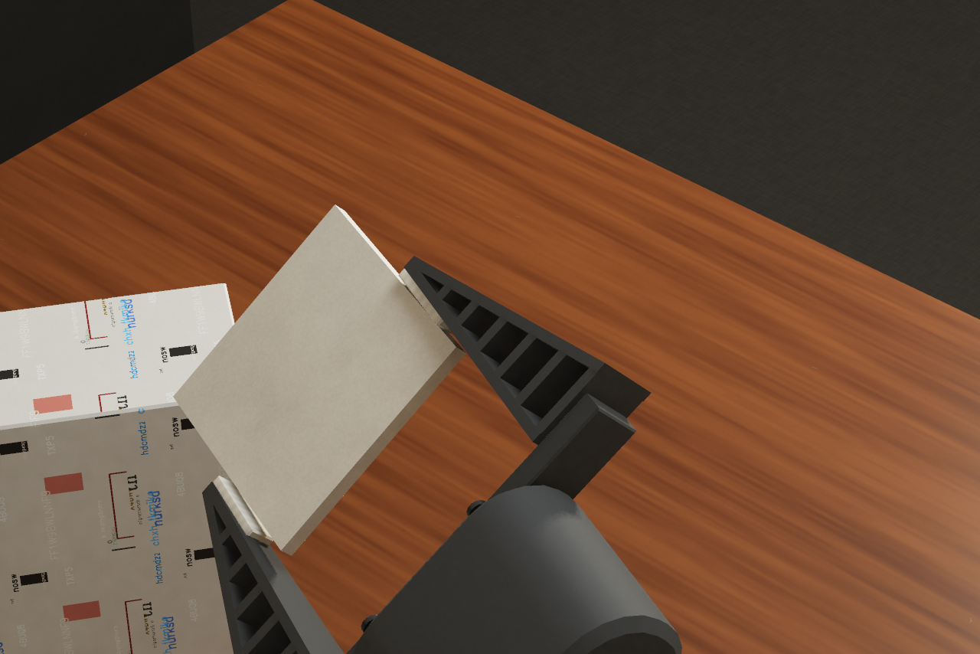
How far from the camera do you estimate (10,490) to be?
746mm

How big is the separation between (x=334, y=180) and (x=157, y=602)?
426mm

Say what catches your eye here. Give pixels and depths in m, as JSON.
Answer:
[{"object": "tile", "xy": [316, 378], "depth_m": 0.614}]

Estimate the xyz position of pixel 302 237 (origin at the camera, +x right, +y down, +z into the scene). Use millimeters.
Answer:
(-82, -40, 1150)

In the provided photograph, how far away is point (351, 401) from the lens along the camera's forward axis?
604mm

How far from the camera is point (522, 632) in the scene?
0.527 metres

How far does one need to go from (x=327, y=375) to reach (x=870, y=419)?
0.482 meters

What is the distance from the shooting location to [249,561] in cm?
59.8

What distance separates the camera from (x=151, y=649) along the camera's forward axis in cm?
79.6

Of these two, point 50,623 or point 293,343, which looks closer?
point 293,343

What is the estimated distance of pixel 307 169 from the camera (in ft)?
3.903

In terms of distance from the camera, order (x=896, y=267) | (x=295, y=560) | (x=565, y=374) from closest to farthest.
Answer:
(x=565, y=374)
(x=295, y=560)
(x=896, y=267)

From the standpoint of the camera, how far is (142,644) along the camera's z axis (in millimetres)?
794

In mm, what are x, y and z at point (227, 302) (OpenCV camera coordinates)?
(-78, -7, 775)

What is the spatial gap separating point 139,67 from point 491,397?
142.5cm

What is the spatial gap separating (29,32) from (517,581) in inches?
72.24

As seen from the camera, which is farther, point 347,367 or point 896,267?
point 896,267

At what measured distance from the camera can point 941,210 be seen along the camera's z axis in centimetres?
255.9
